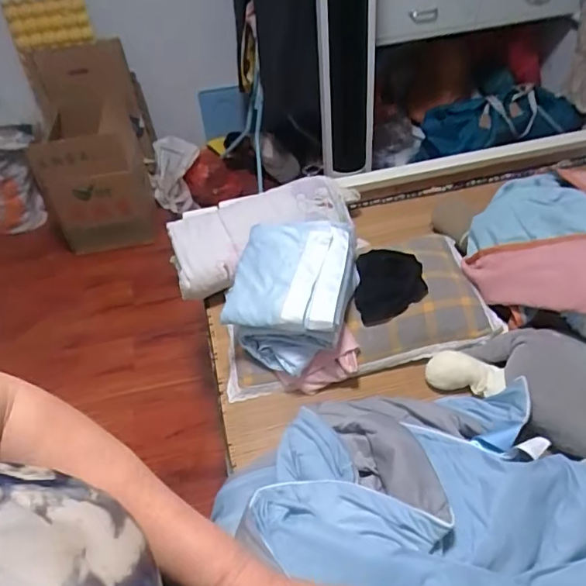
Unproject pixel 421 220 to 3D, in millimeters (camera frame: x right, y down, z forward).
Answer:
(332, -188, 1352)

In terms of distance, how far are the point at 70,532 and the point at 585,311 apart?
896 mm

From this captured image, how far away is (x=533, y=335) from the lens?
96.9 cm

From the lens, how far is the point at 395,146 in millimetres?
2062

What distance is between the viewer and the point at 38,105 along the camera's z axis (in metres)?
2.382

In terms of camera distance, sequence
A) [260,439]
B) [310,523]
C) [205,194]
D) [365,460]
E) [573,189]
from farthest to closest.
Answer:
[205,194] → [573,189] → [260,439] → [365,460] → [310,523]

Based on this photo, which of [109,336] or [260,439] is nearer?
[260,439]

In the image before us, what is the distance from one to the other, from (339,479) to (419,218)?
31.02 inches

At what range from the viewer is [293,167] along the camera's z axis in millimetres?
2211

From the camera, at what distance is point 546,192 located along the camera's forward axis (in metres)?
1.089

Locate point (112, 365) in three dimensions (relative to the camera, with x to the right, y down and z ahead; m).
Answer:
(-0.600, 0.241, 1.740)

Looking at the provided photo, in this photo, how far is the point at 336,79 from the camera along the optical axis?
1.710m

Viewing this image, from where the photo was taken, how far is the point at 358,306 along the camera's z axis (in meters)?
1.081

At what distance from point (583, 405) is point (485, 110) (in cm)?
137.7

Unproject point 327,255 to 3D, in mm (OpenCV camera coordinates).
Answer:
(68, -74, 1026)

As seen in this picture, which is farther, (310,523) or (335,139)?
(335,139)

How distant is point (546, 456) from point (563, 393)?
0.135 metres

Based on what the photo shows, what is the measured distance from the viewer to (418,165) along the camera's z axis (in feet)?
4.760

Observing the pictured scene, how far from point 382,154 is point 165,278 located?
986 millimetres

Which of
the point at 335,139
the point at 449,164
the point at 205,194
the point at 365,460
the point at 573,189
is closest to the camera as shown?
the point at 365,460

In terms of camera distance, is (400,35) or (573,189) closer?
(573,189)

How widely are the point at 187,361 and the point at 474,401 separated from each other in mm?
944

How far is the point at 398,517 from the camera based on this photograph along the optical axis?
0.726m
